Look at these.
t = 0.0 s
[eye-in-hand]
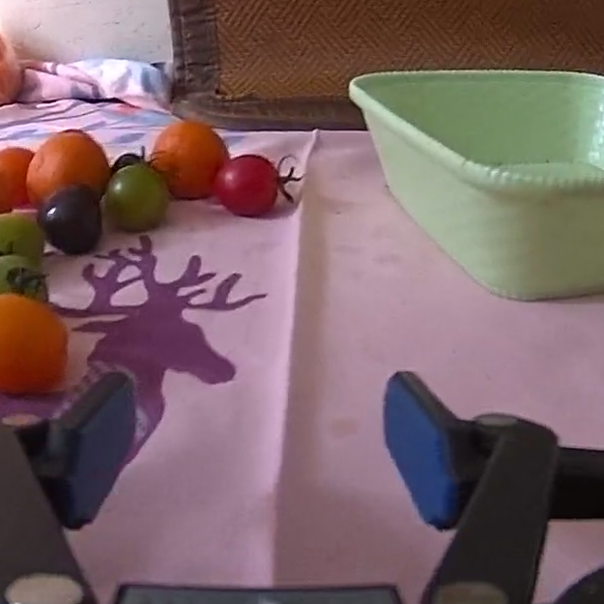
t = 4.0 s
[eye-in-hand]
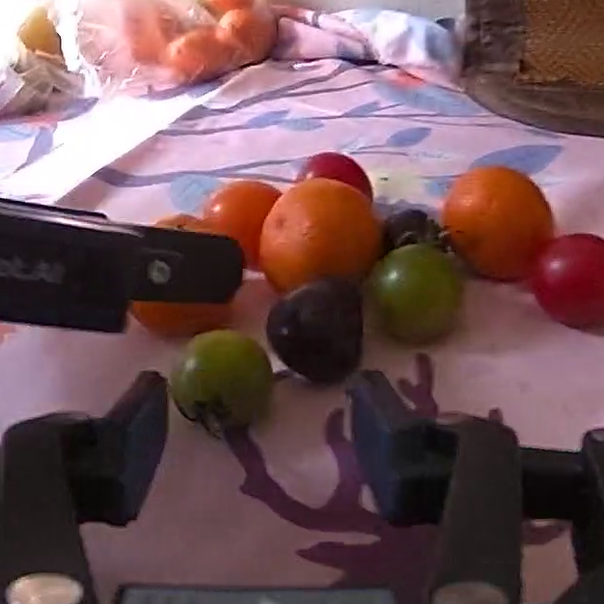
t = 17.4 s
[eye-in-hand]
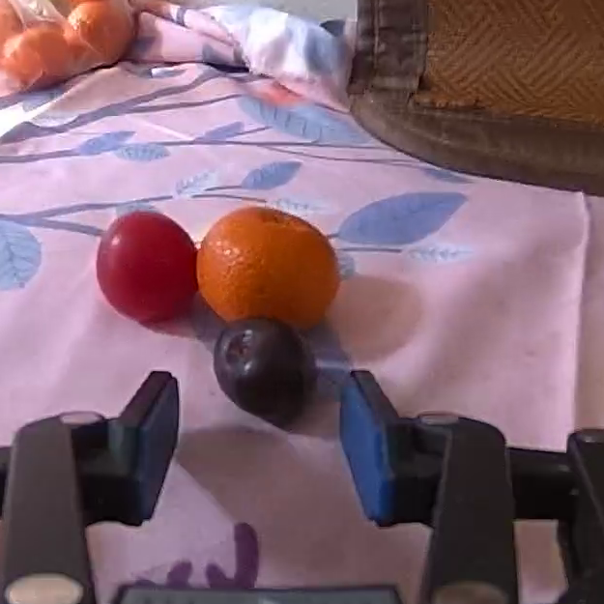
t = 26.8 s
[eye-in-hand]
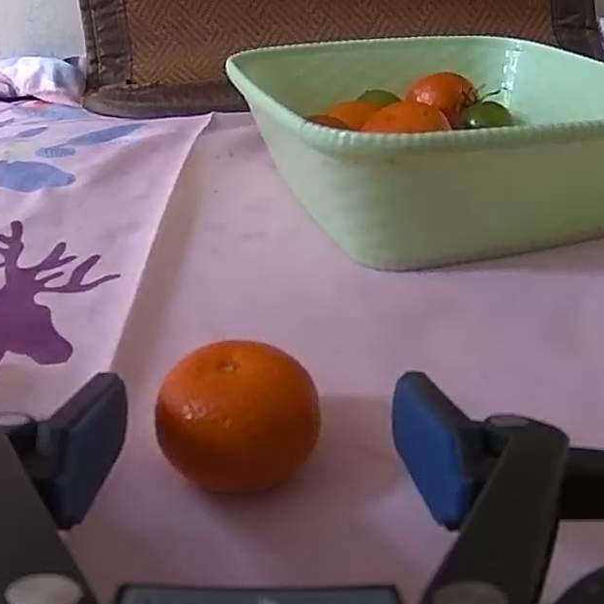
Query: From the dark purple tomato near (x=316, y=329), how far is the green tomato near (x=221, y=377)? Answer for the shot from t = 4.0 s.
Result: Around 3.0 cm.
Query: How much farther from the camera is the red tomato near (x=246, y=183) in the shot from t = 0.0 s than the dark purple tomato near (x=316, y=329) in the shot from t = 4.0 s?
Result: 12.4 cm.
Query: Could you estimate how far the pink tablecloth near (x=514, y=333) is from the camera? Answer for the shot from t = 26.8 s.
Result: Around 20.7 cm.
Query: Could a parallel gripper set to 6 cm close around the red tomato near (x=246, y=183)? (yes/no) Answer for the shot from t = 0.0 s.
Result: Yes.
